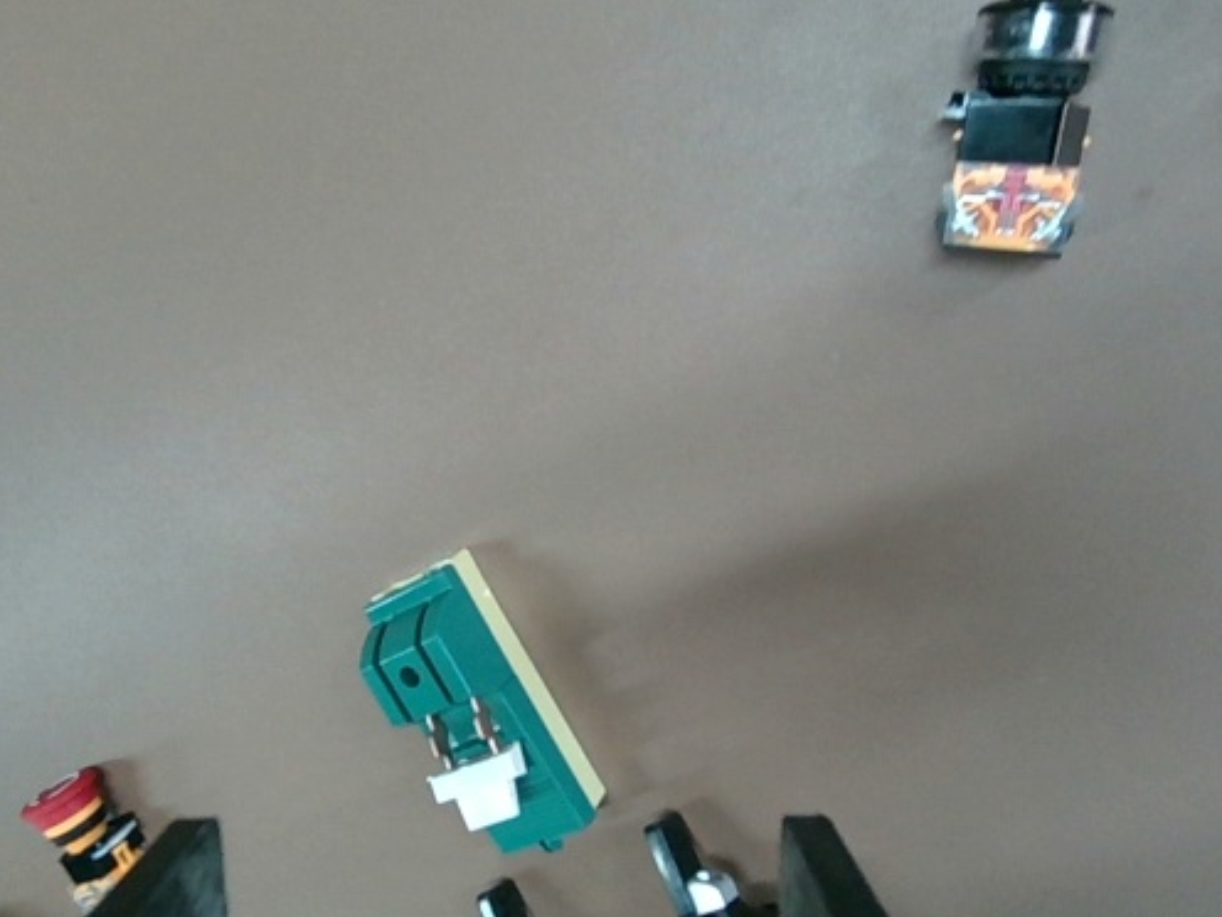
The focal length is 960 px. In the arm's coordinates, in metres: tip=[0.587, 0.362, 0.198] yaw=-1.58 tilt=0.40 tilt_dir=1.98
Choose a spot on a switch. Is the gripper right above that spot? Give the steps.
Switch: pixel (481, 706)
Going straight down, the gripper lands at: (734, 520)
Offset right in the image ~ -0.087 m
Offset up in the image ~ -0.073 m
Image right, in the arm's axes = (cos(yaw), sin(yaw)) = (cos(-1.58), sin(-1.58)) = (-0.009, -1.000)
Image up, in the arm's axes = (-sin(yaw), cos(yaw)) = (1.000, -0.009)
Move = offset right * image right + offset up * image up = -0.087 * (-0.009, -1.000) + (-0.073) * (1.000, -0.009) = (-0.072, 0.088) m
Goal = tip + move = (0.587, 0.362) + (-0.072, 0.088) = (0.515, 0.450) m
Distance to move = sqrt((-0.072)**2 + 0.088**2) = 0.114 m
Lined up (within 0.02 m)? 0.114 >= 0.02, so no
